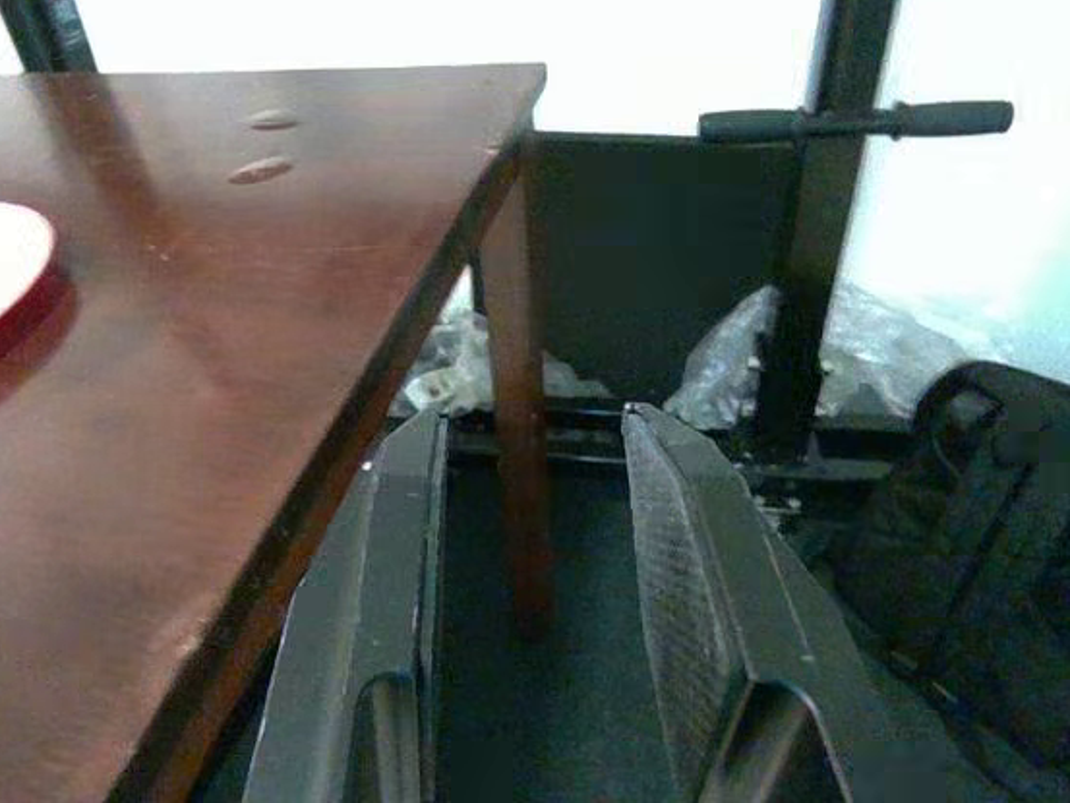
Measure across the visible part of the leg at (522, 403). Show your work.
Physical size: about 4.3 cm
Opposite edges: (495, 406), (541, 402)
Size in pixels = sqrt((541 - 495)^2 + (406 - 402)^2) = 46 px
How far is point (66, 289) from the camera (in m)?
0.397
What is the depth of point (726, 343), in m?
0.934
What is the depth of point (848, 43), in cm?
68.3
